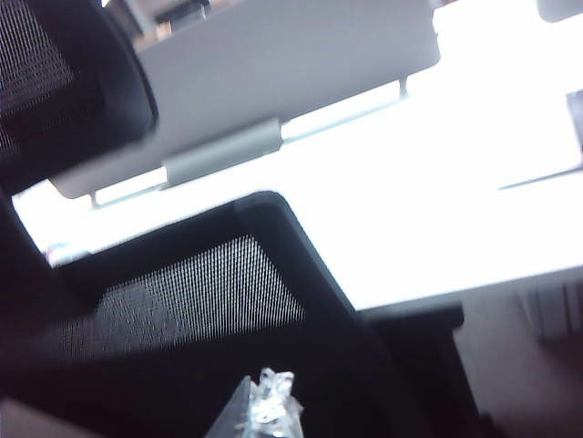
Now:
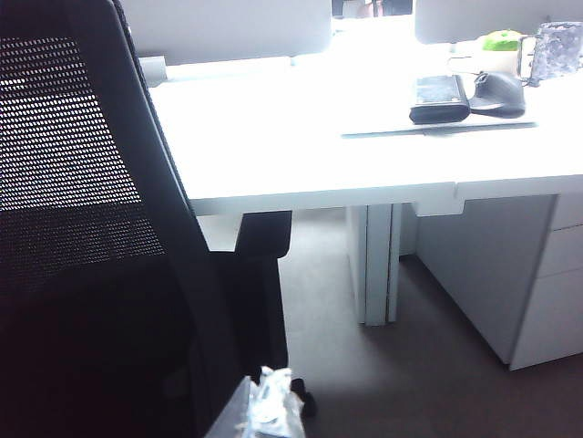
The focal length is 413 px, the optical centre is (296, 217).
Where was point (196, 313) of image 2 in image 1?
[389, 420]
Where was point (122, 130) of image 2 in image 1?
[298, 291]
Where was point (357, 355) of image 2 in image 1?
[542, 375]
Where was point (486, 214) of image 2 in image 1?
out of view
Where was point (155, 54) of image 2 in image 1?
[268, 117]
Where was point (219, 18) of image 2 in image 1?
[321, 67]
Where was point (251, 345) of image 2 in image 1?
[438, 414]
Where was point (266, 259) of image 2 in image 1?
[441, 337]
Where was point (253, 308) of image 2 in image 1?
[434, 381]
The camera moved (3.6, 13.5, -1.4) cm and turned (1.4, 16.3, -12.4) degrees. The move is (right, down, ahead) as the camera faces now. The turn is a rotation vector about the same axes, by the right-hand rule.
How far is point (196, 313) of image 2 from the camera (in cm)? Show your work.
In image 1: (389, 420)
Lens distortion: small
Corrected for the turn = (389, 420) rotated by (-1.4, -16.3, 12.4) degrees = (224, 434)
Shift in y = 434 − 313 = 121 px
Pixels from centre = 434 − 217 = 217 px
Depth = (focal length × move down − pixels from centre × move ahead) ÷ shift = (413 × 13.5 − 217 × (-1.4)) ÷ 121 = (5575.5 − (-303.8)) ÷ 121 = 5879.3 ÷ 121 = 48.6 cm
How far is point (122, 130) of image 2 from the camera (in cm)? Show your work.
In image 1: (298, 291)
Lens distortion: small
Corrected for the turn = (298, 291) rotated by (-1.4, -16.3, 12.4) degrees = (160, 291)
Shift in y = 291 − 130 = 161 px
Pixels from centre = 291 − 217 = 74 px
Depth = (focal length × move down − pixels from centre × move ahead) ÷ shift = (413 × 13.5 − 74 × (-1.4)) ÷ 161 = (5575.5 − (-103.6)) ÷ 161 = 5679.1 ÷ 161 = 35.3 cm
